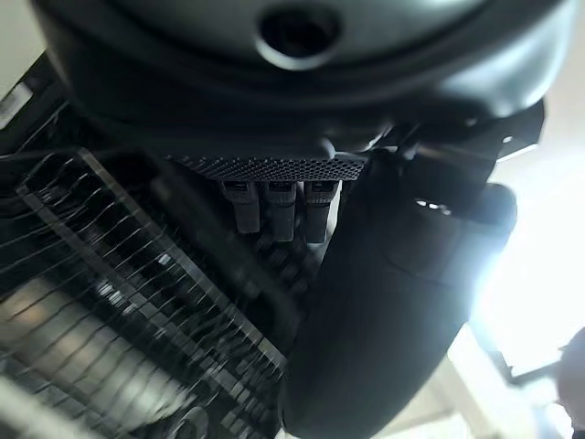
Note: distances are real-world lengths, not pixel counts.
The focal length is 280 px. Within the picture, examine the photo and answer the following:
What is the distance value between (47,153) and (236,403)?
0.44 meters

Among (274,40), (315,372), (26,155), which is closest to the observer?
(274,40)

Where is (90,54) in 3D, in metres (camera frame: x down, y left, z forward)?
(-0.028, 0.035, 0.045)

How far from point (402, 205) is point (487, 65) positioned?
1.26 inches

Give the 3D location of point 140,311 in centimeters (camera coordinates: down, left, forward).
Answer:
(12.2, 24.7, 41.4)

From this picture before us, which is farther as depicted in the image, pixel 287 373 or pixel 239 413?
pixel 239 413

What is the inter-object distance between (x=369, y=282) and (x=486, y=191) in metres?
0.04

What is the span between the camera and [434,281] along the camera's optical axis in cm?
7.6

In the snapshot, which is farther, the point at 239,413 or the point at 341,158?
the point at 239,413

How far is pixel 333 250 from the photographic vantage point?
0.270ft

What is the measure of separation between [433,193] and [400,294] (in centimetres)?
2.7

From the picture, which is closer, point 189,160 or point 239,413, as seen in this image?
point 189,160

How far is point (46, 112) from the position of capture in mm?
295

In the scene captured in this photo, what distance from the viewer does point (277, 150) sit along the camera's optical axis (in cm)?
6.1

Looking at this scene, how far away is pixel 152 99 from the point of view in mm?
51

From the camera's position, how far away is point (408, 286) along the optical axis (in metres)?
0.07

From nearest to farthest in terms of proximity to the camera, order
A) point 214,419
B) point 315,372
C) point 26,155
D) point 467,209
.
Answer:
point 467,209, point 315,372, point 26,155, point 214,419

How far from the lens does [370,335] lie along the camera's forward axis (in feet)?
0.26

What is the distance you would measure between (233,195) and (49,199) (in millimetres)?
352

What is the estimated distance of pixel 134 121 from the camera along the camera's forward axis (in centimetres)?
5.3

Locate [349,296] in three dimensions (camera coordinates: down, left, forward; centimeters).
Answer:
(1.8, -1.2, 7.6)

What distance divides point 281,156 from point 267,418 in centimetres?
52.0

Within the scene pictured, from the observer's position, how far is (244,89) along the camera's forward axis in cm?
4.9
